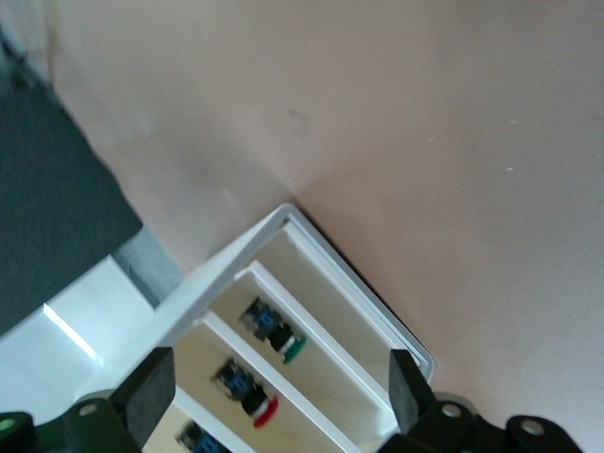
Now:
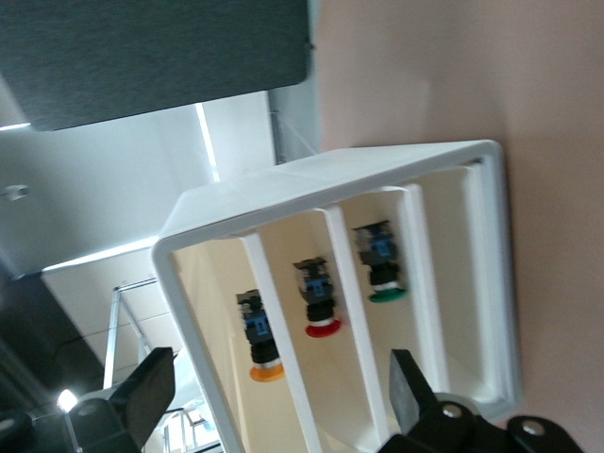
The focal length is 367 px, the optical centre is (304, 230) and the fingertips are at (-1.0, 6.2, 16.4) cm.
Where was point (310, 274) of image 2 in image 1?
[227, 376]
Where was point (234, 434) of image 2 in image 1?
out of view
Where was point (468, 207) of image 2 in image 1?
[303, 252]
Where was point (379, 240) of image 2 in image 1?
[261, 314]
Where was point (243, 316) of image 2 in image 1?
[190, 449]
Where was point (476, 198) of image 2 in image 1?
[302, 243]
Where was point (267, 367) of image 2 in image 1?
out of view
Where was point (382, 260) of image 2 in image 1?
[273, 328]
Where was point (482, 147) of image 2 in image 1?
[283, 210]
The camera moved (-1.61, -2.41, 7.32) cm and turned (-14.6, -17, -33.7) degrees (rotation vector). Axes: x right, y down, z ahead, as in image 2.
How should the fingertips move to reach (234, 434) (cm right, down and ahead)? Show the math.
Match in image 1: out of view, so can't triangulate
Depth by eye: about 29.8 cm
Right of the camera: about -5.8 cm
Down from the camera: about 16.7 cm
Offset = (right, down, depth) - fingertips = (-5.8, 16.7, 29.8) - (-1.0, 6.2, 16.4) = (-4.8, 10.5, 13.4) cm
Would the fingertips close on that exact spot? no
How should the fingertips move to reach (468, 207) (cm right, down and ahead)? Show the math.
Match in image 1: (303, 252)
Lens distortion: small
With the camera's turn undone = (303, 252) rotated by (14.6, 17, 33.7) degrees = (425, 190)
Disparity in x = 425 - 468 = -43 px
Pixels from centre = 425 - 304 = 121 px
Depth = (focal length * move right - pixels from centre * move ahead) / disparity = (367 * (-1.61) - 121 * 7.32) / (-43) = (-590.87 - 885.72) / (-43) = -1476.59 / (-43) = 34.3 cm
Right of the camera = (x - centre x) * depth / focal length = (468 - 304) * 34.3 / 367 = 15.3 cm
Down from the camera = (y - centre y) * depth / focal length = (207 - 230) * 34.3 / 367 = -2.1 cm
Offset = (right, down, depth) - fingertips = (15.3, -2.1, 34.3) - (-1.0, 6.2, 16.4) = (16.3, -8.3, 17.9) cm
Would the fingertips close on that exact spot? no
